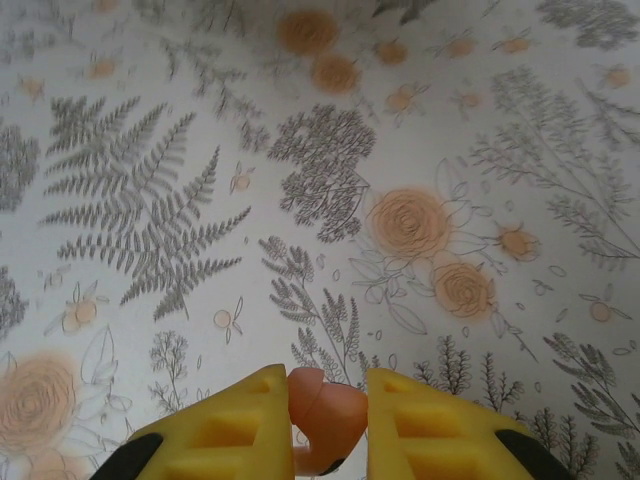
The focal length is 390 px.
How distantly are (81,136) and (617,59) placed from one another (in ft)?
1.073

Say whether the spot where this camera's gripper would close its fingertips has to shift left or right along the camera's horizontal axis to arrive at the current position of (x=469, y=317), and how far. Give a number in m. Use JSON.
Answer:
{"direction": "right", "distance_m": 0.068}

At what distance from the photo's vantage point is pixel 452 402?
7.2cm

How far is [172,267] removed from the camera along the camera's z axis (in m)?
0.195

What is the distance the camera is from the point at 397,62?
24.1cm

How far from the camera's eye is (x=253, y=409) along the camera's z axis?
0.071 meters

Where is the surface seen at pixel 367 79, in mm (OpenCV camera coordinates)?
(27, -97, 236)

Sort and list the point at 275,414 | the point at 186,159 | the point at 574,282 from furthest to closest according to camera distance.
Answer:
the point at 186,159 > the point at 574,282 > the point at 275,414

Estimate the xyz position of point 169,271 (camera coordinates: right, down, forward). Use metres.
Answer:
(-0.076, 0.016, 0.194)

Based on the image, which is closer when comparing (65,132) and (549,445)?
(549,445)

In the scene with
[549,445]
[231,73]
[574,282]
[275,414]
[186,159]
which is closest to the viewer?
[275,414]

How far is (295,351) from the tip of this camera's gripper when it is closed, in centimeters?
8.8

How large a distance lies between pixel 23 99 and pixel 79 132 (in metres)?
0.048

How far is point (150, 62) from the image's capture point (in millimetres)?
244

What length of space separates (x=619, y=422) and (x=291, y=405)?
0.165 m

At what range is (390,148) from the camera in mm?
218

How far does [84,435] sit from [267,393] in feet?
0.456

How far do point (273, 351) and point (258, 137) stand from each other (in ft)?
0.388

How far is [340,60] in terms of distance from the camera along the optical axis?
9.53 inches

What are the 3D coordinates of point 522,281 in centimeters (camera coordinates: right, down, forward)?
(9.7, 2.0, 18.9)

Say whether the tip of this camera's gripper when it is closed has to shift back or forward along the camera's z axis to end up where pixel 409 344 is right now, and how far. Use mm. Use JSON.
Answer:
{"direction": "forward", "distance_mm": 86}

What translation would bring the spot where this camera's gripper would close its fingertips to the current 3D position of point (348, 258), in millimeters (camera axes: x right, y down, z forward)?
(12, -26, 101)

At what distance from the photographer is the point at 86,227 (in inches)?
8.01

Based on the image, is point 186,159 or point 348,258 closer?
point 348,258

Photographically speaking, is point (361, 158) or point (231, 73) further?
point (231, 73)

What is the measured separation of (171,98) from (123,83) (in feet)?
0.113

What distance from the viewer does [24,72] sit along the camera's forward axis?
0.243 meters
